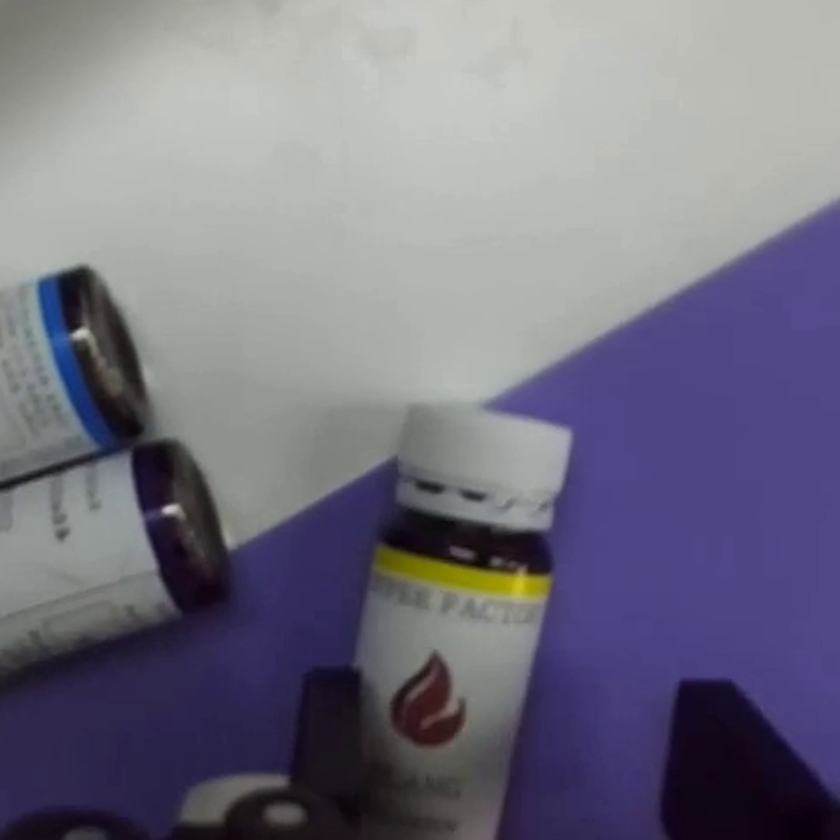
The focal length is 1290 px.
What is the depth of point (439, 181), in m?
0.177
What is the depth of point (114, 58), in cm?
17.6
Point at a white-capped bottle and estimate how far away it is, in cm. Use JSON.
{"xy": [462, 565], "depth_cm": 16.1}
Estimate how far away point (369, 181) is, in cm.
17.7
